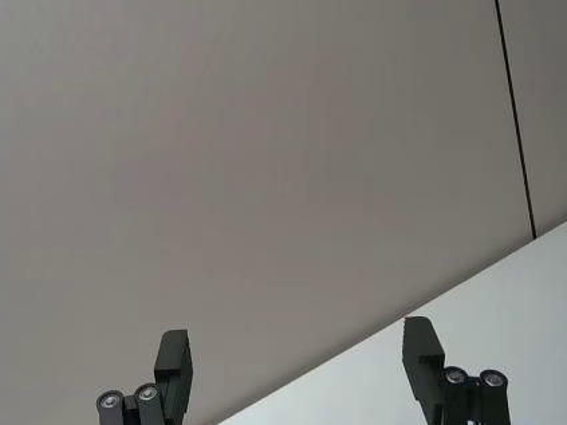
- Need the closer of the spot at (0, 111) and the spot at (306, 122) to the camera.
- the spot at (0, 111)
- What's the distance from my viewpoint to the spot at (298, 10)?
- 368 mm
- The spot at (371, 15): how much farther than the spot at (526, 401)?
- 63 mm
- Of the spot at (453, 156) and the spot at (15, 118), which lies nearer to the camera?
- the spot at (15, 118)
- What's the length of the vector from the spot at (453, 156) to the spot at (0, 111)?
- 361 mm
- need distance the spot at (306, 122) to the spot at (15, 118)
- 198 mm
